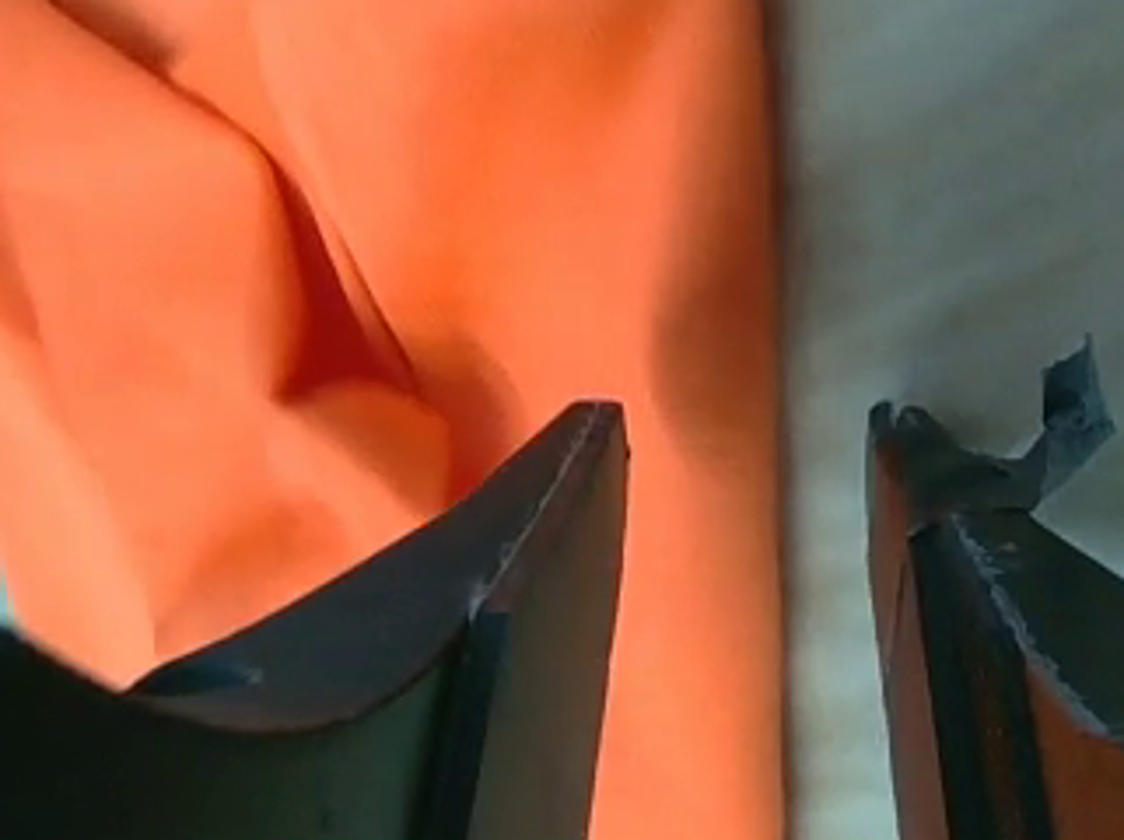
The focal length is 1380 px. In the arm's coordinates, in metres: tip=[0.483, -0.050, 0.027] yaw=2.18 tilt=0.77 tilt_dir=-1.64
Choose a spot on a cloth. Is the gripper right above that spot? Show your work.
Cloth: at (309, 173)
Where the gripper would land: (792, 408)
Offset right in the picture ≈ -0.064 m
Offset up in the picture ≈ 0.019 m
Picture right, in the arm's axes = (cos(yaw), sin(yaw)) = (cos(2.18), sin(2.18)) = (-0.572, 0.820)
Picture up, in the arm's axes = (-sin(yaw), cos(yaw)) = (-0.820, -0.572)
Move = offset right × picture right + offset up × picture up = -0.064 × (-0.572, 0.820) + 0.019 × (-0.820, -0.572) = (0.021, -0.063) m
New position = tip + move = (0.483, -0.050) + (0.021, -0.063) = (0.504, -0.113) m
Distance to move = √(0.021² + (-0.063)²) = 0.066 m
Lined up (within 0.02 m)? 0.066 ≥ 0.02, so no
